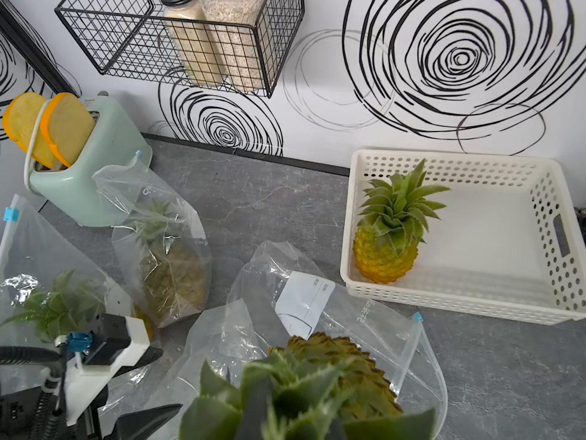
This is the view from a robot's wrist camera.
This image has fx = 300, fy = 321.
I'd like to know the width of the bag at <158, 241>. 14.9 centimetres
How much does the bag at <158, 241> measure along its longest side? 25.0 centimetres
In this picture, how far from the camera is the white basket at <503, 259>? 51.1 centimetres
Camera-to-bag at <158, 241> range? 49.4 centimetres
